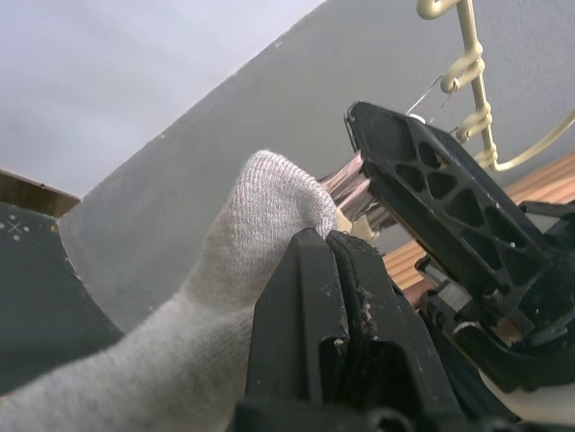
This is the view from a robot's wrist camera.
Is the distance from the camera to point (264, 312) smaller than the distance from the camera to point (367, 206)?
Yep.
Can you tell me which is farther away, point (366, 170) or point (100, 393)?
Point (366, 170).
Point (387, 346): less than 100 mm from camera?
Yep.
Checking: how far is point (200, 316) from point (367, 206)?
63 mm.
